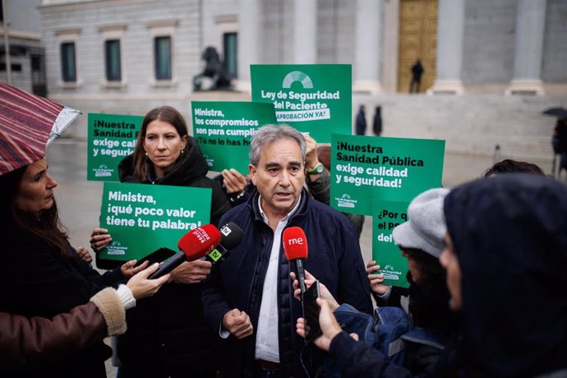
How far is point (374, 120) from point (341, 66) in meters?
16.8

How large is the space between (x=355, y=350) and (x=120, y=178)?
2.29 metres

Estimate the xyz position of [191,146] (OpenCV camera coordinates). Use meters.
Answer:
(-0.60, -0.28, 3.20)

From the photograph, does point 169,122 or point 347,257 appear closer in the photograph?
point 347,257

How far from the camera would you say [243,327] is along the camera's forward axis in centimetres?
216

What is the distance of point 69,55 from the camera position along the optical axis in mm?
36906

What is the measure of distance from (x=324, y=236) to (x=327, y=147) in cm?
163

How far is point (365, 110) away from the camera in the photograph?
2116cm

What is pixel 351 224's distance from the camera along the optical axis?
2412 mm

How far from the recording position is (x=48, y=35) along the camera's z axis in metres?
37.7

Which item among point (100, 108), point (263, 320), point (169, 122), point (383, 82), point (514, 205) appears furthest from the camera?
point (100, 108)

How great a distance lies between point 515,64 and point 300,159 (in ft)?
73.8

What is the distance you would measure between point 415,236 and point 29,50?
42039 mm

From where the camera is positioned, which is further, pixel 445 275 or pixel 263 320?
pixel 263 320

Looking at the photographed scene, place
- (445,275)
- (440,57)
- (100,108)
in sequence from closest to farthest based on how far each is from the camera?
(445,275)
(440,57)
(100,108)

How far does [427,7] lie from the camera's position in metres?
26.4

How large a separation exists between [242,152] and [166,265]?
1.63 metres

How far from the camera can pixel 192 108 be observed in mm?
3664

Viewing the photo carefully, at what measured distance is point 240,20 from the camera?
91.1ft

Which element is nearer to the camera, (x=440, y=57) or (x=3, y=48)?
(x=440, y=57)

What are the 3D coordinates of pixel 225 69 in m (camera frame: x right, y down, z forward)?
(-3.46, -7.13, 29.05)

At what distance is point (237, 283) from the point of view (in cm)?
232

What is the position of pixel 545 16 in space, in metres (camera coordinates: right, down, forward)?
(11.50, -7.56, 21.39)
